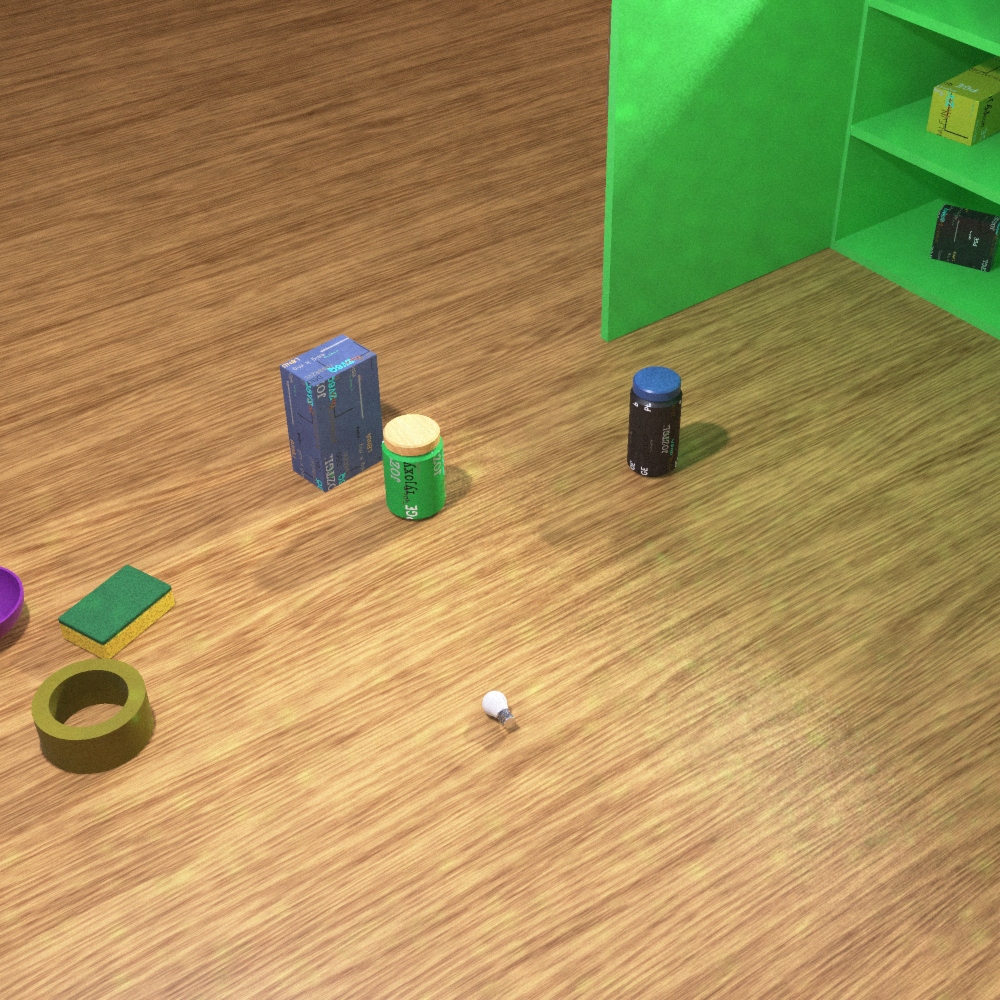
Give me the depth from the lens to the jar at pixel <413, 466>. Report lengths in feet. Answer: 5.4 ft.
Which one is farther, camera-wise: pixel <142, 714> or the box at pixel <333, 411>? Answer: The box at pixel <333, 411>.
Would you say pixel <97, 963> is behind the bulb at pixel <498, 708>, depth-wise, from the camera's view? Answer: No.
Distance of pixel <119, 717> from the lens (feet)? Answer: 4.6 ft.
